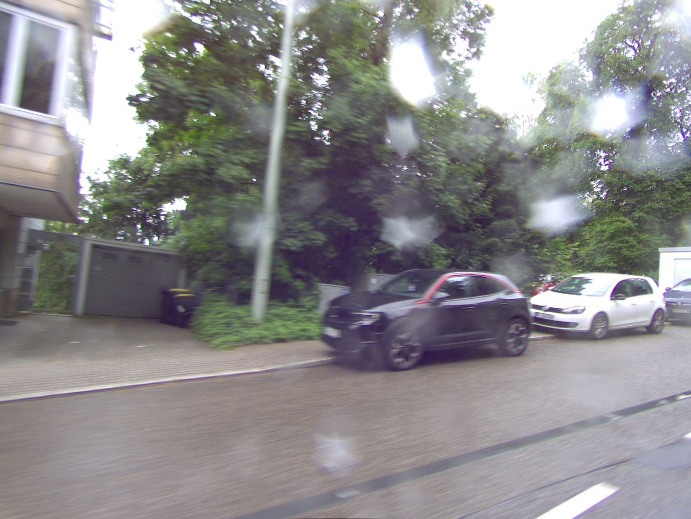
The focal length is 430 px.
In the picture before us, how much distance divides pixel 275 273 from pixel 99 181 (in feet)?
53.0

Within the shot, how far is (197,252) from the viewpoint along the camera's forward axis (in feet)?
47.3

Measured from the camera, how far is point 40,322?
10379 mm

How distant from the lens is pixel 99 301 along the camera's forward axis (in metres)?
13.0

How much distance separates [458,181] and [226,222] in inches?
310

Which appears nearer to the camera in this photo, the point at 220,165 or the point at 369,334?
the point at 369,334

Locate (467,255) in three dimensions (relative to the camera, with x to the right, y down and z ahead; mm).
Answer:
(3863, -114, 13527)

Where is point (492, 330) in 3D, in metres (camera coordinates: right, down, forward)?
(2.63, 1.22, 7.64)

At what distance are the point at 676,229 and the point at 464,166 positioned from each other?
29.7 m

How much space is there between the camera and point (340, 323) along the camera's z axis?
683 centimetres

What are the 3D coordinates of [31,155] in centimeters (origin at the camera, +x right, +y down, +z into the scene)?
(-495, -158, 664)

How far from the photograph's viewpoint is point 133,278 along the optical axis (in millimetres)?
13488

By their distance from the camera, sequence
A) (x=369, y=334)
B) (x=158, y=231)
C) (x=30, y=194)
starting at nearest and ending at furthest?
(x=369, y=334), (x=30, y=194), (x=158, y=231)

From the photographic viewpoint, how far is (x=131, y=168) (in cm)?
2035

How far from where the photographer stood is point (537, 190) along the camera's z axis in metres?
12.9

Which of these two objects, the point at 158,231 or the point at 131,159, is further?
the point at 158,231

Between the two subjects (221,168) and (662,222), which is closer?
(221,168)

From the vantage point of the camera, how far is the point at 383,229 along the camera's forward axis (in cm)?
1018

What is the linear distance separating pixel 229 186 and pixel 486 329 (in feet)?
19.2

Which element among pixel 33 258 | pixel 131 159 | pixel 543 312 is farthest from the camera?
pixel 131 159

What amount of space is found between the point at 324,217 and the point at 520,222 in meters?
6.42

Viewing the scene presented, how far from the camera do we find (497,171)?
13.5m

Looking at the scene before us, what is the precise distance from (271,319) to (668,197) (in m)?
34.2
